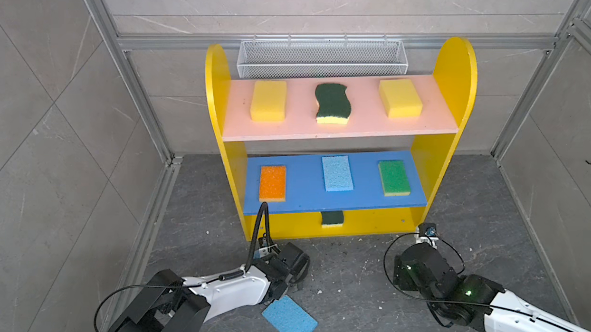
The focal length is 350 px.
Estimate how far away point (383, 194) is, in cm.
93.3
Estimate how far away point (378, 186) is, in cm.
95.2
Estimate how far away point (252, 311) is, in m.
0.88
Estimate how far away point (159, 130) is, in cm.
116.3
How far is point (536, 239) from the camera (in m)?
1.07
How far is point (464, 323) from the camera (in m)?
0.56
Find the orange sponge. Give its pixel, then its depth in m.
(272, 179), 0.947 m
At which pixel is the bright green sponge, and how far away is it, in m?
(395, 180), 0.944 m
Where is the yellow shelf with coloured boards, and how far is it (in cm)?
(338, 156), 100.8 cm
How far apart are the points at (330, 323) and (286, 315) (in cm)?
11.2
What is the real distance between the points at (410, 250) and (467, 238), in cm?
45.1
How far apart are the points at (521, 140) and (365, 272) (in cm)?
71.0
